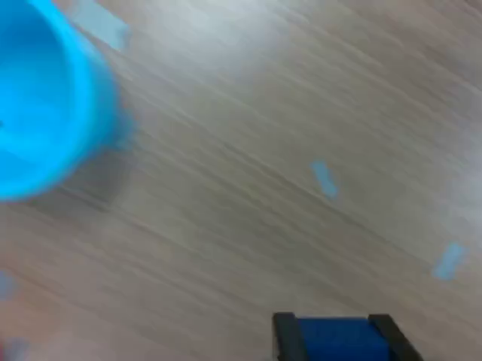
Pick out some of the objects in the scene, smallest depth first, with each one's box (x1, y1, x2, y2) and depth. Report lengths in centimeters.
blue tape piece: [72, 0, 130, 51], 27.3 cm
blue plastic cup: [0, 0, 117, 201], 27.3 cm
blue tape piece: [311, 161, 338, 199], 28.5 cm
blue tape piece: [432, 243, 466, 281], 29.2 cm

